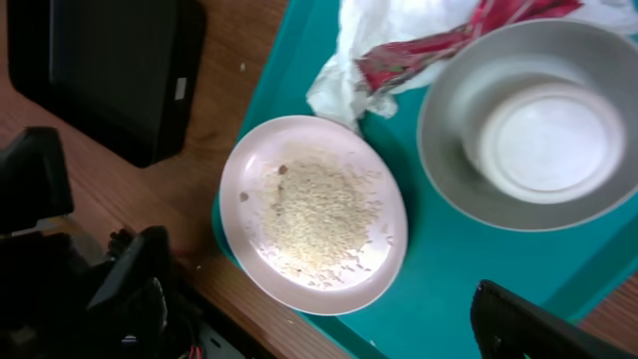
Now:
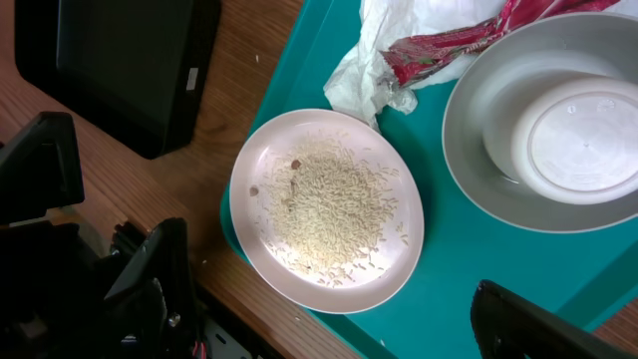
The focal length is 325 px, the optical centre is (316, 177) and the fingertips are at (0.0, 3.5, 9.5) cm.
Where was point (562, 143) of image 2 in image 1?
[523, 146]
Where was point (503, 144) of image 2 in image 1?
[473, 146]
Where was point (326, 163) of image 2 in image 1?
[312, 167]
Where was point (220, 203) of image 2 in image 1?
[212, 209]
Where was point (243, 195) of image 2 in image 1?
[234, 201]
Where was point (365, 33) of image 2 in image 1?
[343, 41]
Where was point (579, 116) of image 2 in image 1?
[539, 119]
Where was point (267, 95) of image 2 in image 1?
[252, 102]
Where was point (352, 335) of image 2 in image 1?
[343, 336]
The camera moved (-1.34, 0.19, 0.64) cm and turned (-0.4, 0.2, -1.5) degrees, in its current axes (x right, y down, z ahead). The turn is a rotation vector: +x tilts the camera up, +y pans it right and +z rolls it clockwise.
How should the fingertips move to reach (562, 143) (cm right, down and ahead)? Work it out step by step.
Same point in image 1: (523, 146)
Lens distortion: small
Without the rotation = (523, 146) rotated by (0.4, -0.2, 1.5) degrees = (522, 149)
Shift in x = 522 - 562 = -40 px
Pixels from centre = 522 - 316 = 206 px
Depth = (focal length * move right - pixels from centre * move ahead) / shift = (325 * (-1.34) - 206 * 0.64) / (-40) = (-435.5 - 131.84) / (-40) = -567.34 / (-40) = 14.2 cm
Right of the camera ~ 10.9 cm
Down from the camera ~ -1.5 cm
From the fingertips = (right, down, depth) - fingertips = (10.9, -1.5, 14.2) - (0.0, 3.5, 9.5) = (10.9, -5.0, 4.7) cm
Is that point where the fingertips would close? no
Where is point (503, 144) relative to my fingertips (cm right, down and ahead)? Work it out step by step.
Same point in image 1: (473, 146)
Lens distortion: small
Without the rotation = (473, 146) rotated by (0.4, -0.2, 1.5) degrees = (472, 148)
Shift in x = 472 - 503 = -31 px
Pixels from centre = 472 - 316 = 156 px
Depth = (focal length * move right - pixels from centre * move ahead) / shift = (325 * (-1.34) - 156 * 0.64) / (-31) = (-435.5 - 99.84) / (-31) = -535.34 / (-31) = 17.3 cm
Right of the camera ~ 10.1 cm
Down from the camera ~ -1.8 cm
From the fingertips = (right, down, depth) - fingertips = (10.1, -1.8, 17.3) - (0.0, 3.5, 9.5) = (10.1, -5.3, 7.8) cm
Is that point where the fingertips would close? no
